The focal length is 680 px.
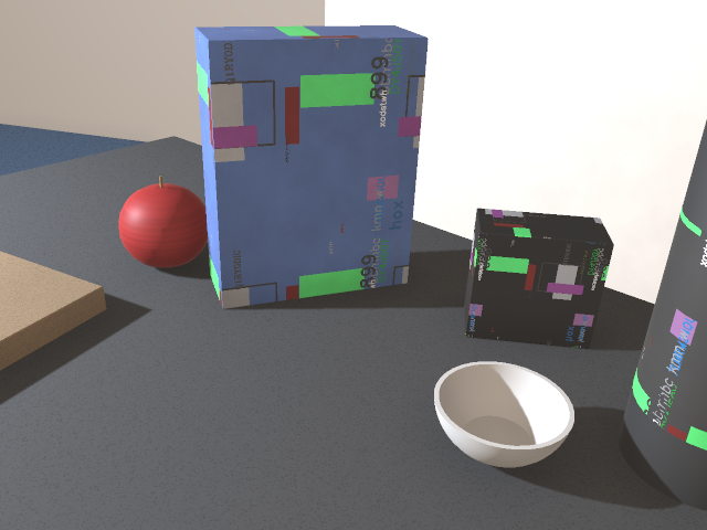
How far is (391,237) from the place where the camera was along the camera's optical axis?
571 millimetres

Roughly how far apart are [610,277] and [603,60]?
0.295 metres

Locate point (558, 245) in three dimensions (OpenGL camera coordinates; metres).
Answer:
(0.145, 0.014, -0.481)

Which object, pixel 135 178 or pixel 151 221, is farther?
pixel 135 178

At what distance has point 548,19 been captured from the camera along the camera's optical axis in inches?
35.08

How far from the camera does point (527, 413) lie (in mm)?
430

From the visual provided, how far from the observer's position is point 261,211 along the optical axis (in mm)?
520

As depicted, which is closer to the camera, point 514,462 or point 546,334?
point 514,462

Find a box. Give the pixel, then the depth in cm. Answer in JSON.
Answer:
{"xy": [308, 157], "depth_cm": 51.4}

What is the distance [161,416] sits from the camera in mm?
428

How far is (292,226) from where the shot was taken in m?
0.535

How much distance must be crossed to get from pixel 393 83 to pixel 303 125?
7.6cm

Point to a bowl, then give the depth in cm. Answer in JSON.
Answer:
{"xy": [503, 413], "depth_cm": 43.5}

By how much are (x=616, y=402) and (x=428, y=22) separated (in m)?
0.716

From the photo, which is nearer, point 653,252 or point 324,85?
point 324,85

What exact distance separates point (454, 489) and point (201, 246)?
319 millimetres

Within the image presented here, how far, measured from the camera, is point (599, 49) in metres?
0.861

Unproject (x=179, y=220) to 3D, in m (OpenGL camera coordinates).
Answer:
(-0.146, 0.037, -0.569)

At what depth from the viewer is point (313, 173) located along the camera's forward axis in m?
0.521
